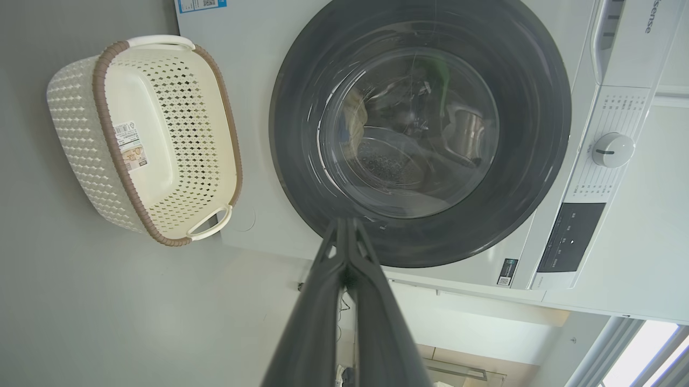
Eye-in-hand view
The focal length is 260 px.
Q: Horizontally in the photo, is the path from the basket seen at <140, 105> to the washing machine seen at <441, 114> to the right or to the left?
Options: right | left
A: right
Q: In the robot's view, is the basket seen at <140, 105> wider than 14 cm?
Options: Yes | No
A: Yes
